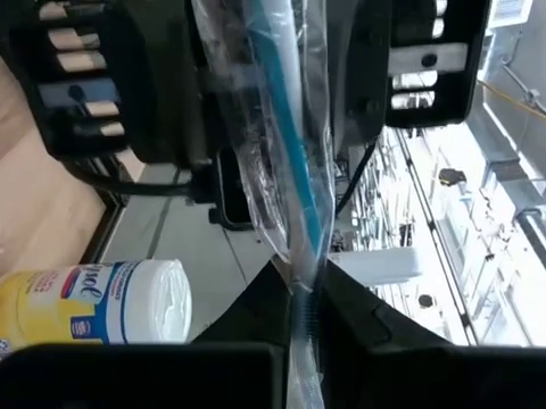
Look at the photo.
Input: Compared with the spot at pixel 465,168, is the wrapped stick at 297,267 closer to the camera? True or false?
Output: true
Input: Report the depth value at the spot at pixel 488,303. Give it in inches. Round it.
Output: The depth is 161in.
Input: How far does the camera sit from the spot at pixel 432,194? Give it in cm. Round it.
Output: It's 480cm away.
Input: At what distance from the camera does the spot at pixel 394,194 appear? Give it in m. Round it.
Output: The depth is 5.07m.
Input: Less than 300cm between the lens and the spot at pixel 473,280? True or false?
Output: false
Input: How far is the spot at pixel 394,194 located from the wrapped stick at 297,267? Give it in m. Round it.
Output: Approximately 5.24m.
